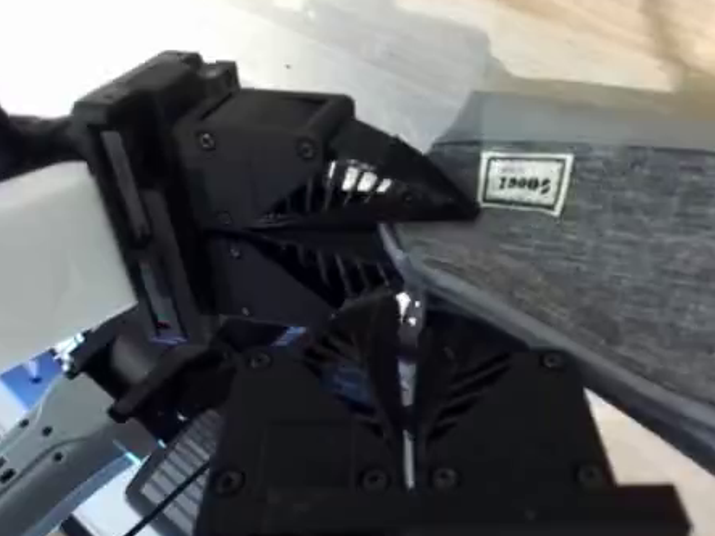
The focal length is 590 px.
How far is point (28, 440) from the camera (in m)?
0.346
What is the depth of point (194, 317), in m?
0.226
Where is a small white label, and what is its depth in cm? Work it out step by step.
Position in the image: (527, 177)
Endpoints: (522, 210), (527, 152)
Apparent size = √((527 − 522)² + (210 − 152)²) = 58 px
True size ≈ 2.0 cm
Distance from the camera = focal length × true size / apparent size = 590 × 2.0 / 58 = 20.3 cm
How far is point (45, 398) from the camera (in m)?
0.360
